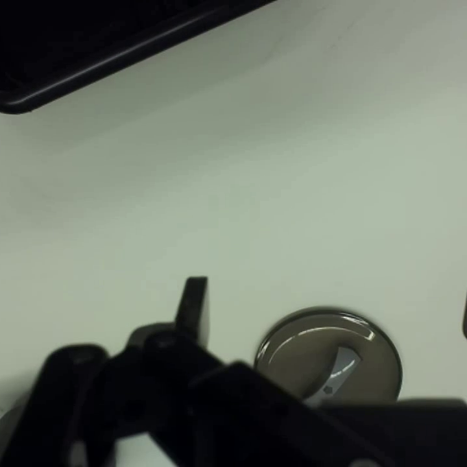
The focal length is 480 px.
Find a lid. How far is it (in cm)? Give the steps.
Location: (304, 353)
Endpoints: (254, 358), (398, 352)
Size in pixels = sqrt((398 - 254)^2 + (358 - 352)^2) = 144 px
Actual size: about 10.8 cm
Distance = focal length * actual size / size in pixels = 480 * 10.8 / 144 = 36.0 cm
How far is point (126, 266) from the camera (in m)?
0.36
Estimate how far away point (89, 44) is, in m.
0.31
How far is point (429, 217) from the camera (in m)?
0.33
